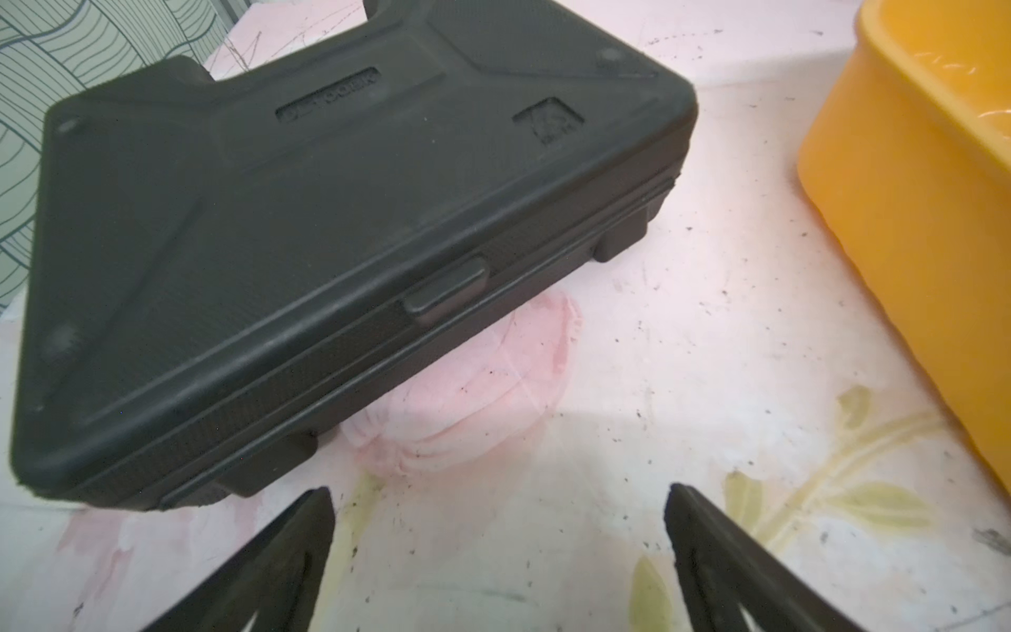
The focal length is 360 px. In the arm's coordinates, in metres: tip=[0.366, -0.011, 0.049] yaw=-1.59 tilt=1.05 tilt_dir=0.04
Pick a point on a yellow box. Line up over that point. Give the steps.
Yellow box: at (903, 165)
Spot straight below the gripper: (510, 519)
Error right in the picture ≈ 0.140 m
Error up in the picture ≈ 0.092 m
Picture right, in the arm's axes = (cos(yaw), sin(yaw)) = (cos(-1.59), sin(-1.59)) = (-0.019, -1.000)
Picture up, in the arm's axes = (-sin(yaw), cos(yaw)) = (1.000, -0.019)
Move = error right × picture right + error up × picture up = 0.140 × (-0.019, -1.000) + 0.092 × (1.000, -0.019) = (0.089, -0.142) m
Target = tip + move = (0.366, -0.011) + (0.089, -0.142) = (0.455, -0.153) m
Length of the move = √(0.089² + (-0.142)²) = 0.168 m
Lined up before moving (within 0.02 m)? 0.168 ≥ 0.02, so no
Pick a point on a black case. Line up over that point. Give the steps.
Black case: at (293, 222)
Spot straight below the gripper: (510, 519)
Error right in the picture ≈ -0.059 m
Error up in the picture ≈ 0.071 m
Picture right, in the arm's axes = (cos(yaw), sin(yaw)) = (cos(-1.59), sin(-1.59)) = (-0.019, -1.000)
Picture up, in the arm's axes = (-sin(yaw), cos(yaw)) = (1.000, -0.019)
Move = error right × picture right + error up × picture up = -0.059 × (-0.019, -1.000) + 0.071 × (1.000, -0.019) = (0.072, 0.058) m
Target = tip + move = (0.366, -0.011) + (0.072, 0.058) = (0.438, 0.047) m
Length of the move = √(0.072² + 0.058²) = 0.092 m
Lined up before moving (within 0.02 m)? 0.092 ≥ 0.02, so no
